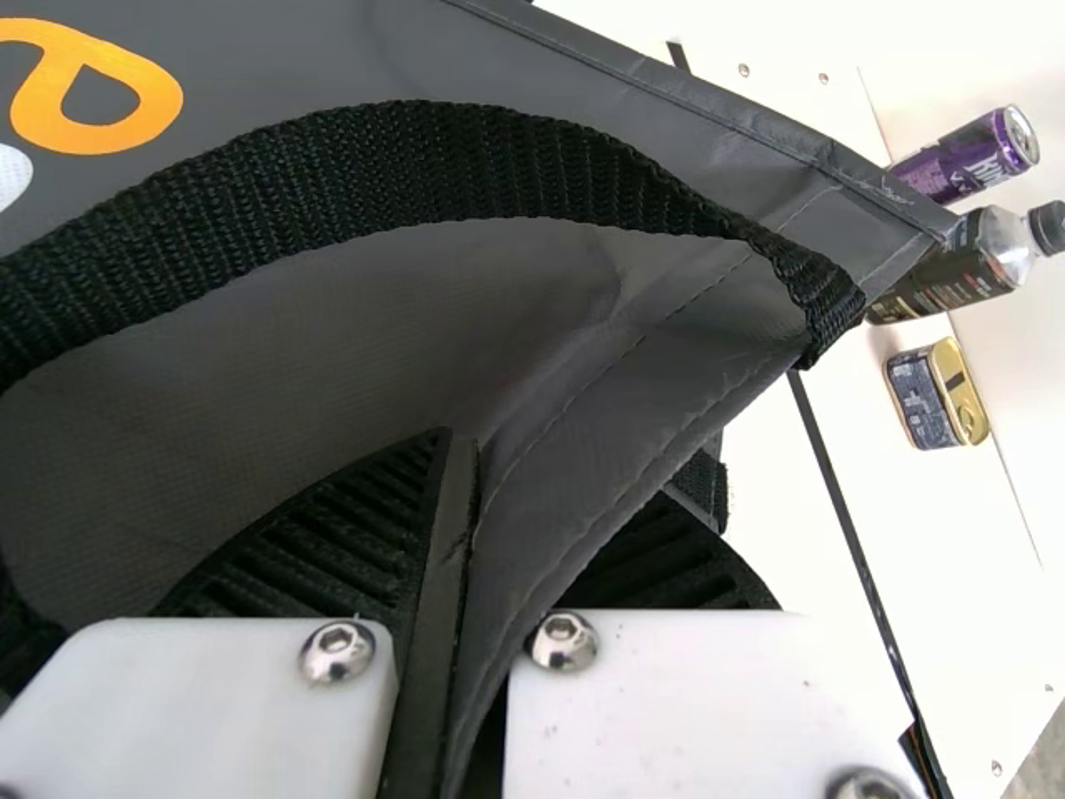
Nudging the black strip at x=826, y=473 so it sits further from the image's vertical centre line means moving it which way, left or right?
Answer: Right.
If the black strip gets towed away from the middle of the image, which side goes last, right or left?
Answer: Left.
